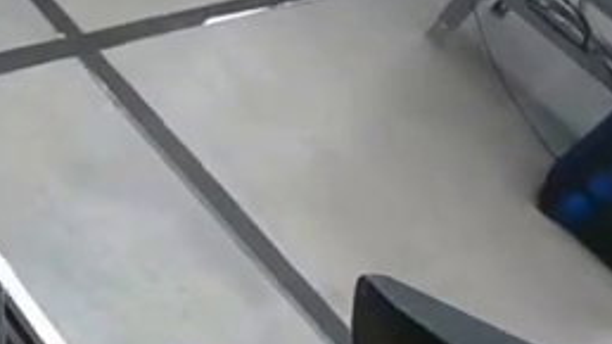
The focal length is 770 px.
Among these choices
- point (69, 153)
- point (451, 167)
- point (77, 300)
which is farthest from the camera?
point (451, 167)

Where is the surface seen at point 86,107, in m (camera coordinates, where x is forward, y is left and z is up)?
(1.963, 0.574, 0.170)

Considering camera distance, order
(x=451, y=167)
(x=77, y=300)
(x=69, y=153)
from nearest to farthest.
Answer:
(x=77, y=300)
(x=69, y=153)
(x=451, y=167)

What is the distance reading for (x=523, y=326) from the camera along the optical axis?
7.404 feet

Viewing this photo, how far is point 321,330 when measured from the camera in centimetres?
185.7

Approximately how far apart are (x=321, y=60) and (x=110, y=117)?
3.058 ft

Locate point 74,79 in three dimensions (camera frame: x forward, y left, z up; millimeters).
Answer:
(2013, 622, 252)

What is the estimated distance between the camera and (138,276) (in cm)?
167.5

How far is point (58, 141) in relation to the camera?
6.007 feet

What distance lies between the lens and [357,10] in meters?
3.061

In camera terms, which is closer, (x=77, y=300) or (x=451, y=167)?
(x=77, y=300)

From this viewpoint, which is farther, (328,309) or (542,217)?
(542,217)

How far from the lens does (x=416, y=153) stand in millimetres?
2580

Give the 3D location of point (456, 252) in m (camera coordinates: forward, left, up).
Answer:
(2.332, -0.407, -0.230)

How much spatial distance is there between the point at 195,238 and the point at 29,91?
0.576m

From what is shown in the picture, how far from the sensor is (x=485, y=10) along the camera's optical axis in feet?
11.781

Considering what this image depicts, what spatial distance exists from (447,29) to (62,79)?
5.715ft

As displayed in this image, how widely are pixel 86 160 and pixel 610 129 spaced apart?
1.612 m

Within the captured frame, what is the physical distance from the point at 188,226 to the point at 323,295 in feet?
1.222

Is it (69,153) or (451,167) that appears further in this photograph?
(451,167)

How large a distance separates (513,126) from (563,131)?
260mm

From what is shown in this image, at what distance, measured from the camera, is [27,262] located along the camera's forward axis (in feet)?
5.061

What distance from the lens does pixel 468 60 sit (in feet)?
10.524
